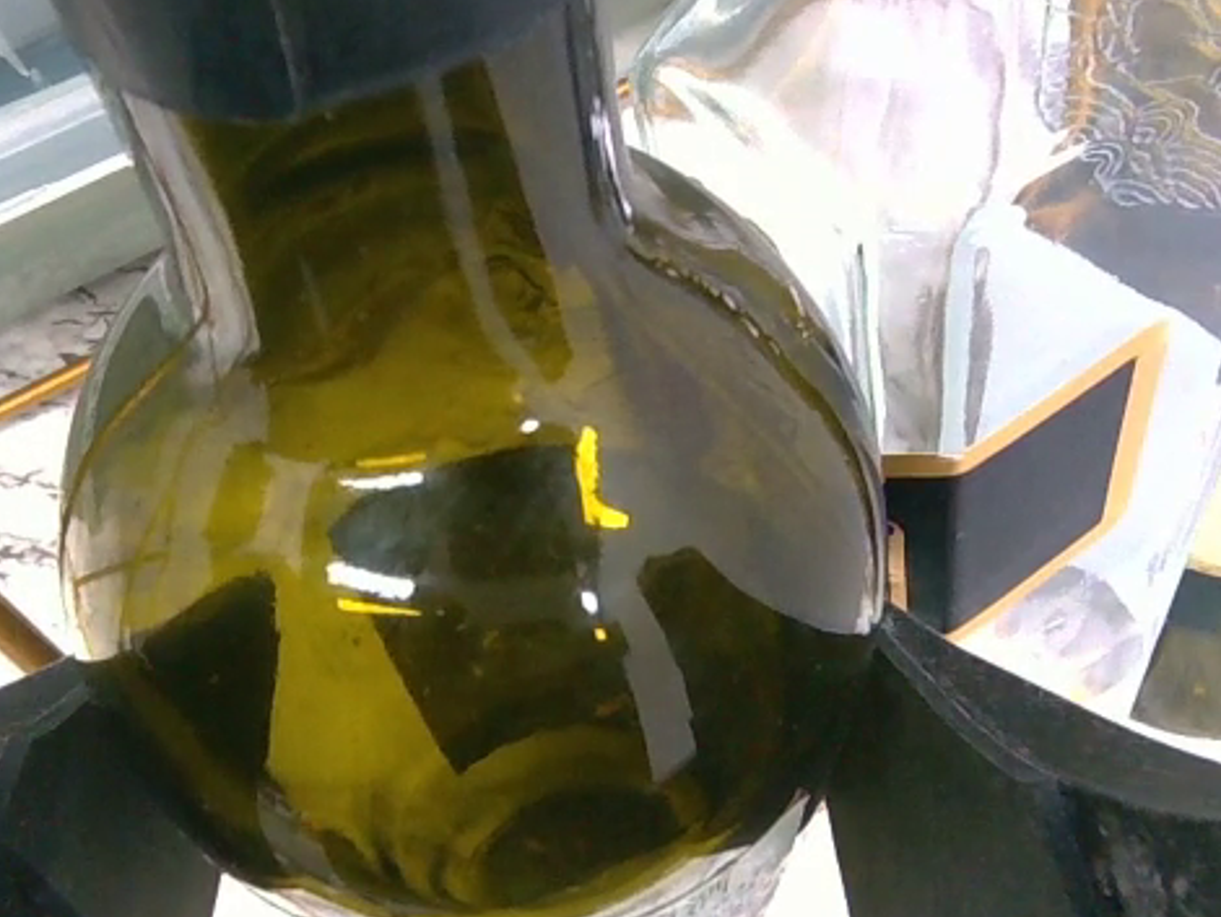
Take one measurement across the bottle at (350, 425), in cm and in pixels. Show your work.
Physical span: about 7.2 cm
Edge pixels: (68, 459), (847, 366)
Span in pixels = sqrt((847 - 68)^2 + (459 - 366)^2) = 785 px
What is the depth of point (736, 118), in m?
0.10
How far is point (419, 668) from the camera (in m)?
0.08
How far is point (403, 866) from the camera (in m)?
0.09
